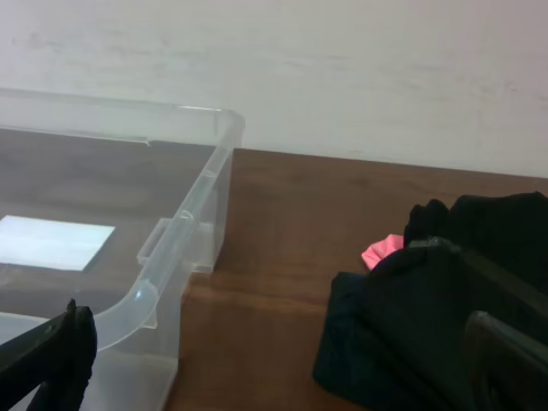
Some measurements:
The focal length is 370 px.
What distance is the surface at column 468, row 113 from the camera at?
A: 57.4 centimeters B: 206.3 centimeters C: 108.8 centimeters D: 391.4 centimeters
A
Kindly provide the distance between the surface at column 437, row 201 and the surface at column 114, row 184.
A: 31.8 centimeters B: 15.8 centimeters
A
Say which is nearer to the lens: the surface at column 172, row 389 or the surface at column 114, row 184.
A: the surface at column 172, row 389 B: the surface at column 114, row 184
A
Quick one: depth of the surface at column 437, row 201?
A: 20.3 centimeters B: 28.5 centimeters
B
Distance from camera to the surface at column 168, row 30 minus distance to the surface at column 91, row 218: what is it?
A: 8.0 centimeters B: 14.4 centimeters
B
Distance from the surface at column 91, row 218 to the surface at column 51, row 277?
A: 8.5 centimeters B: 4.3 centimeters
A
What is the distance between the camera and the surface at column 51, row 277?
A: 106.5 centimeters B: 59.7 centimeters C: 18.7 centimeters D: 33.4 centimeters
D
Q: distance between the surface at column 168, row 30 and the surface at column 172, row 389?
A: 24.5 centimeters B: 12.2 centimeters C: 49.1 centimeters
C
